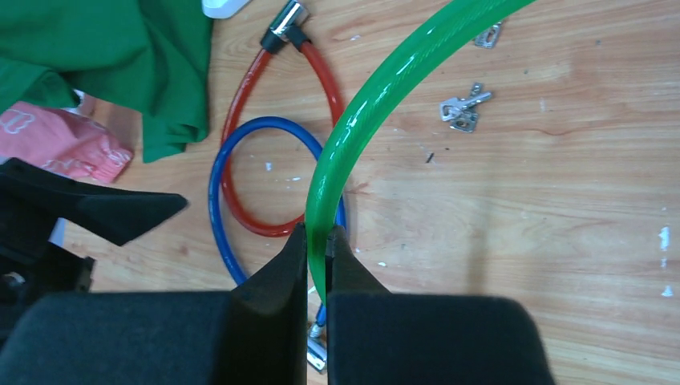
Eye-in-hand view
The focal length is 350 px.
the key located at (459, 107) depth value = 10.9 inches
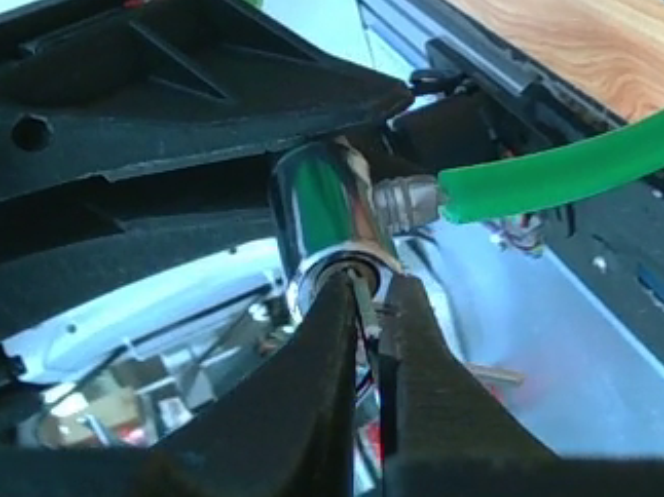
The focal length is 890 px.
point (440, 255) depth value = 36.4 inches
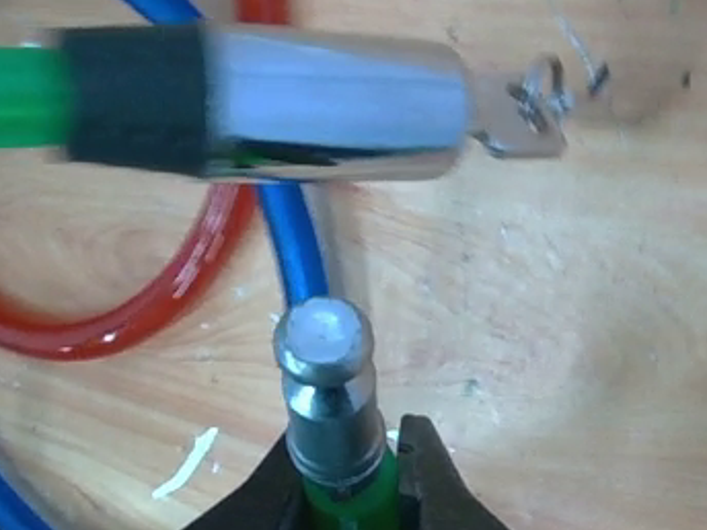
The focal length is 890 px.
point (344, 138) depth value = 4.9 inches
